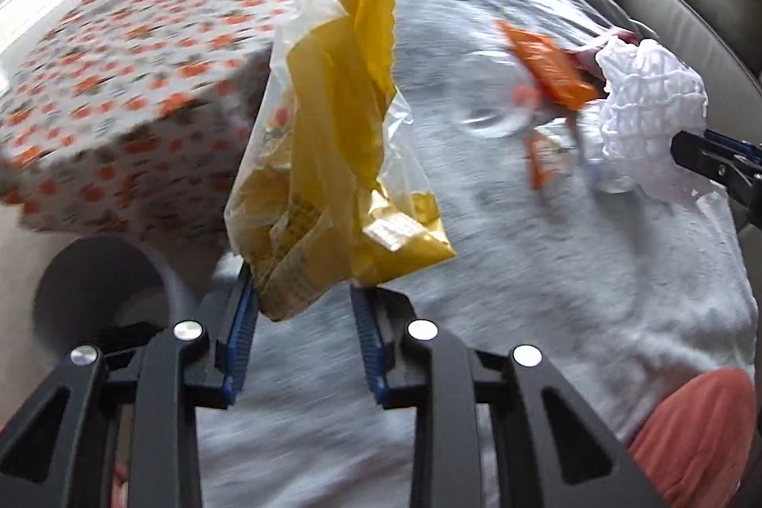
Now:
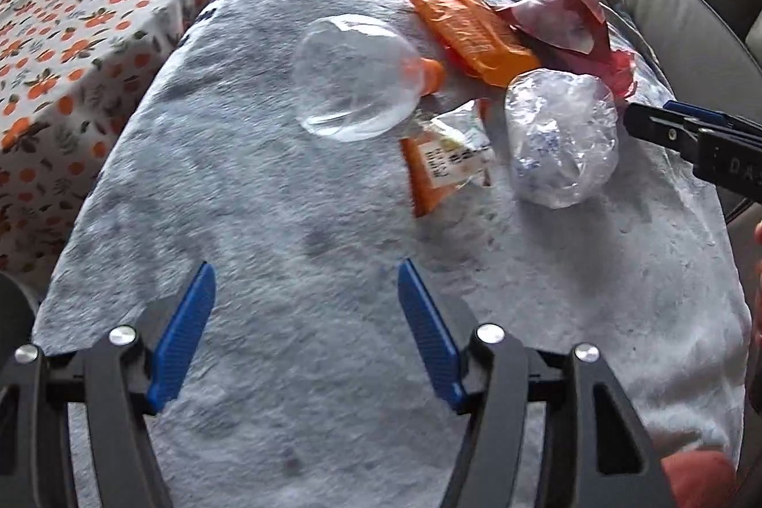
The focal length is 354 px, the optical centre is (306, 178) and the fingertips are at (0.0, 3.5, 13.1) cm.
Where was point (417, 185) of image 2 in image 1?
[535, 168]
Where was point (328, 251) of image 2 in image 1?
[489, 204]
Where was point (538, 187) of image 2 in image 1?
[601, 179]
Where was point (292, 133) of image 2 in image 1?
[450, 128]
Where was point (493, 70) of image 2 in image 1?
[570, 98]
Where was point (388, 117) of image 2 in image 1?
[508, 124]
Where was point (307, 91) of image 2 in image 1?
[453, 101]
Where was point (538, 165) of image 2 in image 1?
[603, 163]
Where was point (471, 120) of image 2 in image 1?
[563, 130]
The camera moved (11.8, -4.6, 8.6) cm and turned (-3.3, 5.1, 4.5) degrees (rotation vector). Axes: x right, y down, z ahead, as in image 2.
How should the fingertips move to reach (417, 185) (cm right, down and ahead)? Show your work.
In image 1: (535, 168)
Lens distortion: too large to triangulate
Estimated depth ≈ 21.4 cm
Right of the camera ≈ 7.0 cm
Down from the camera ≈ 0.4 cm
Offset = (right, down, depth) − fingertips = (7.0, 0.4, 21.4) − (0.0, 3.5, 13.1) = (7.0, -3.1, 8.3) cm
Between the fingers? no
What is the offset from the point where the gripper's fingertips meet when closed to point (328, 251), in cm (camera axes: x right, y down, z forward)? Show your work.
In image 1: (489, 204)
Lens distortion: too large to triangulate
Estimated depth ≈ 19.8 cm
Right of the camera = (x − centre x) × depth / focal length = (328 − 306) × 19.8 / 354 = 1.2 cm
Down from the camera = (y − centre y) × depth / focal length = (251 − 178) × 19.8 / 354 = 4.1 cm
Offset = (right, down, depth) − fingertips = (1.2, 4.1, 19.8) − (0.0, 3.5, 13.1) = (1.2, 0.6, 6.7) cm
Between the fingers? no
